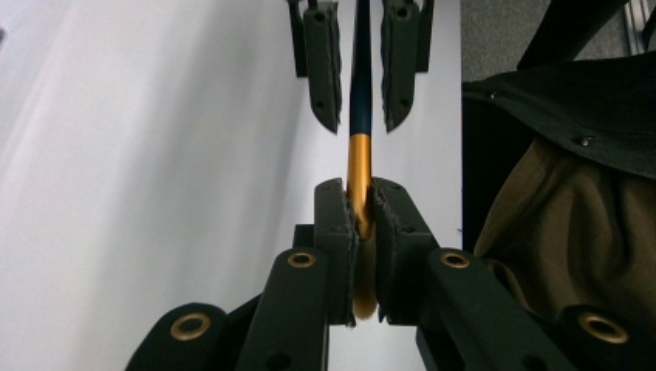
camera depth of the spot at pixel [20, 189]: 19.9 centimeters
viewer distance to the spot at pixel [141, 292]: 18.6 centimeters
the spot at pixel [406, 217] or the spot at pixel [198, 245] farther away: the spot at pixel [198, 245]
